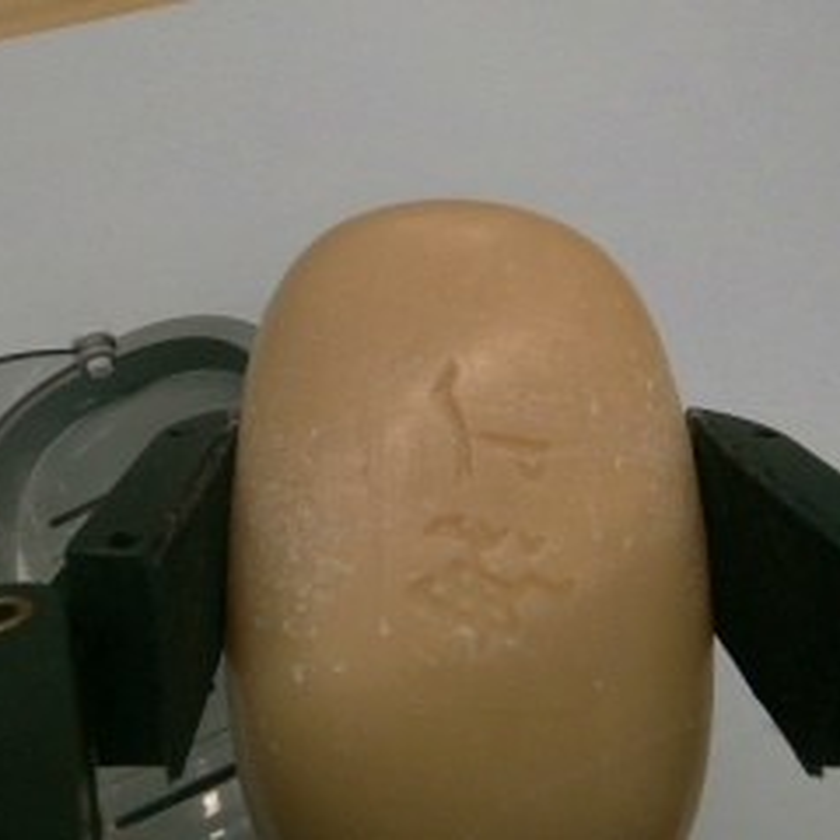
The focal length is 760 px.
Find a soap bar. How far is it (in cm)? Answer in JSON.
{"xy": [470, 607], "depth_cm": 7.2}
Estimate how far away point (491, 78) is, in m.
0.303
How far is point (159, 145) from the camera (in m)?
0.273
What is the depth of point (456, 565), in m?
0.073
